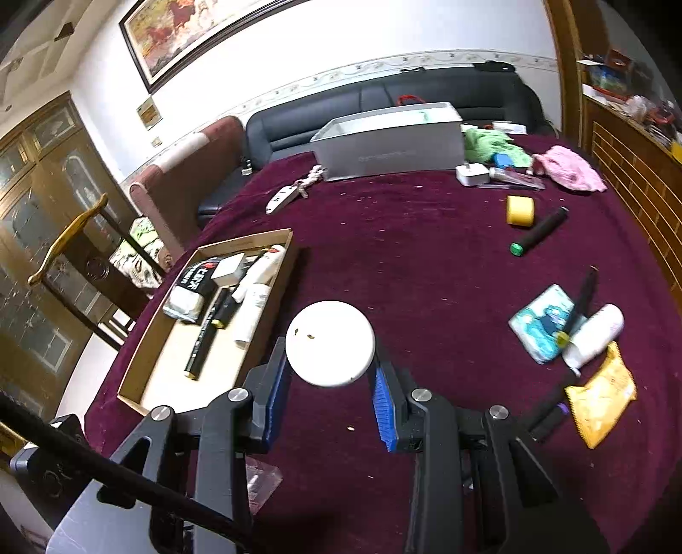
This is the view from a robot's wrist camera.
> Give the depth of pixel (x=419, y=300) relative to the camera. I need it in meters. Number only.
0.262
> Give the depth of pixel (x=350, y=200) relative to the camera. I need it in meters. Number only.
0.435
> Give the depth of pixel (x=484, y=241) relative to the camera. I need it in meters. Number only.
0.284
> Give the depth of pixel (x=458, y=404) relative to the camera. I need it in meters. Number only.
0.179
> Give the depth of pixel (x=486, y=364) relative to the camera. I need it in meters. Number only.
0.192
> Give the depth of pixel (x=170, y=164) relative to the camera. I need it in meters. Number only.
1.127
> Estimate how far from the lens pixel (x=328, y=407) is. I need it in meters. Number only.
0.215
